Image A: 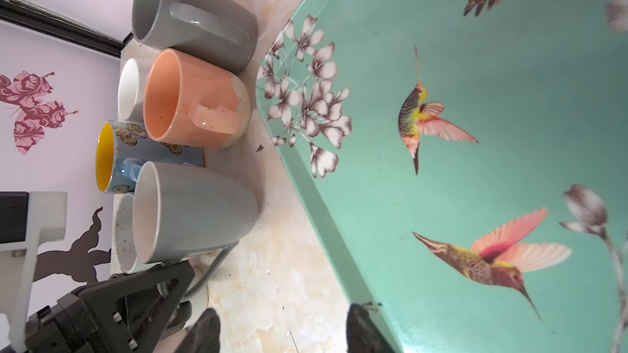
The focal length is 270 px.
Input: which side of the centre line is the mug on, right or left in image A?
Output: left
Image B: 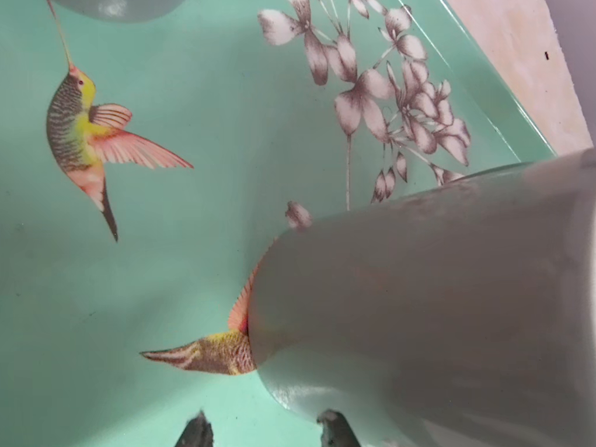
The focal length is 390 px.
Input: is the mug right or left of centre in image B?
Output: right
